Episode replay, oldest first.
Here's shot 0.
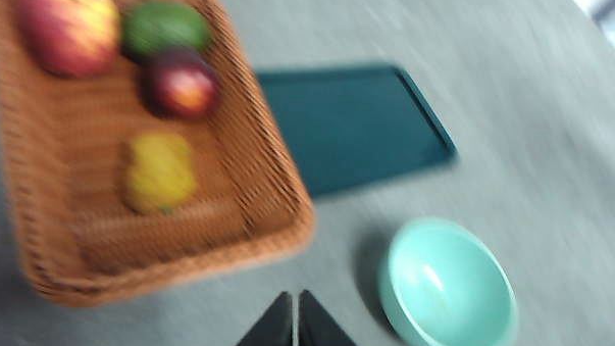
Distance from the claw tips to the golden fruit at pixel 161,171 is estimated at 24cm.
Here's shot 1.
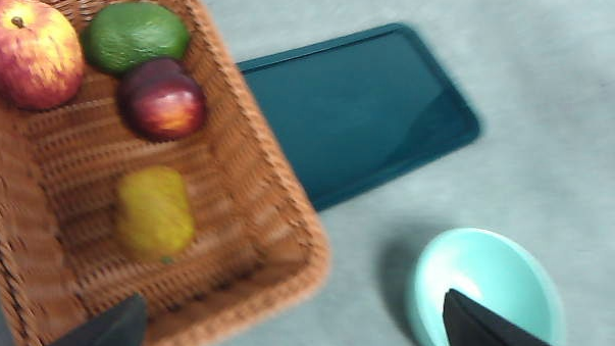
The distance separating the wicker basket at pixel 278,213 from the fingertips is 22cm.
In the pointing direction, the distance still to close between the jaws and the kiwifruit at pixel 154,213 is 18cm.
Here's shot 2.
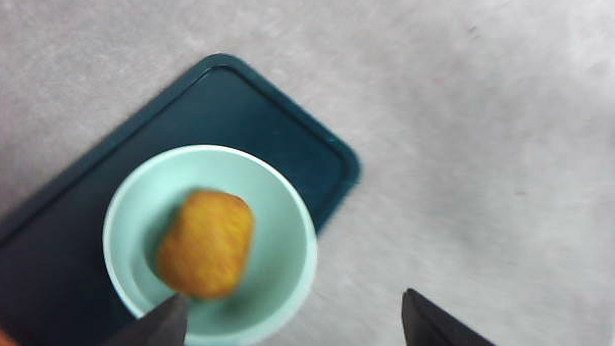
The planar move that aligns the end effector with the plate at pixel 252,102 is 4cm to the left and 1cm up.
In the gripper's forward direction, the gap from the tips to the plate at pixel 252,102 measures 29cm.
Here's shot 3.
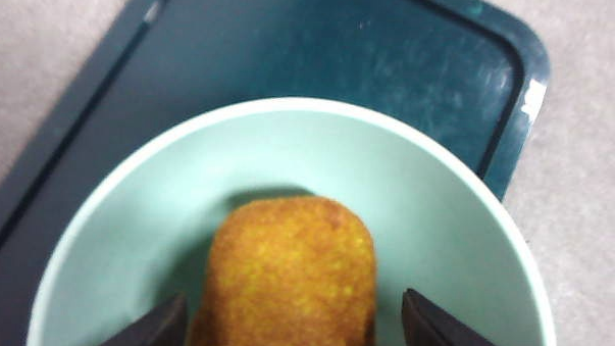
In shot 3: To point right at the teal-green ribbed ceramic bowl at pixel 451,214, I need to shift 4cm to the right and 2cm up.
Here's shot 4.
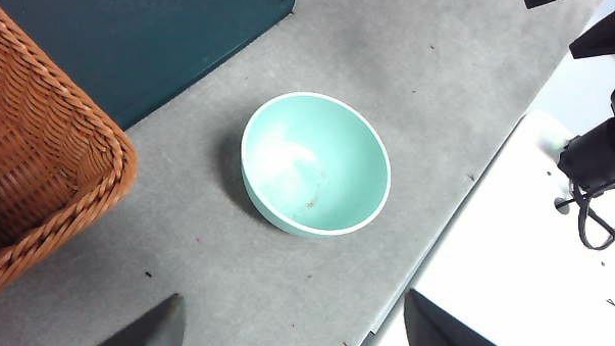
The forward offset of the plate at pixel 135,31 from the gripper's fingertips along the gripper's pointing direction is 32cm.
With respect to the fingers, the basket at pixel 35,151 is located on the left.
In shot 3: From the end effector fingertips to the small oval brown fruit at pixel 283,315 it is 1cm.
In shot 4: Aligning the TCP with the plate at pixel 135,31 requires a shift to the left.
